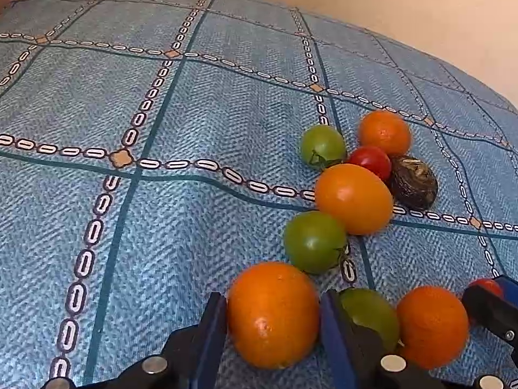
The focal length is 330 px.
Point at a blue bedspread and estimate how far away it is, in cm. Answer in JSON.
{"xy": [61, 184], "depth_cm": 14.3}
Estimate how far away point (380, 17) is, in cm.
96.8
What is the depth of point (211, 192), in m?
0.17
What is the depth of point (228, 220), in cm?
16.3
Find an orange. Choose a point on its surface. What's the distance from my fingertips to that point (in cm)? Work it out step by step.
Where the fingertips would meet: pixel (272, 303), depth ≈ 13.1 cm
Orange: pixel (274, 314), depth ≈ 11.1 cm
Forward = object depth − fingertip depth = 11.1 − 13.1 = -2.0 cm
Right of the fingertips ≈ 0.1 cm
Down from the fingertips ≈ -0.1 cm
Total distance = √(forward² + right² + down²) = √((-2.0)² + 0.1² + (-0.1)²) = 2.0 cm
